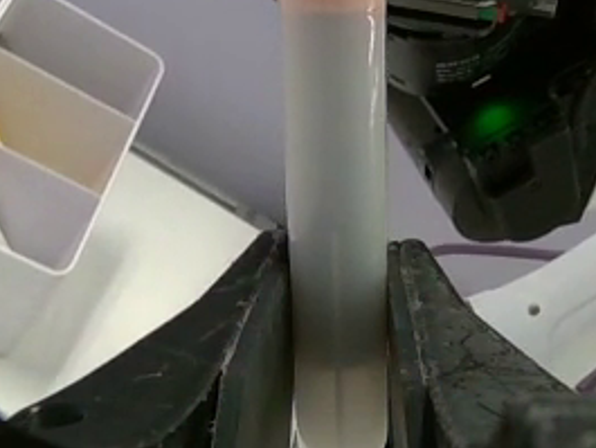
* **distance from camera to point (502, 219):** 30.3 centimetres
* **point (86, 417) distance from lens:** 7.8 centimetres
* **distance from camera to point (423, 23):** 21.1 centimetres
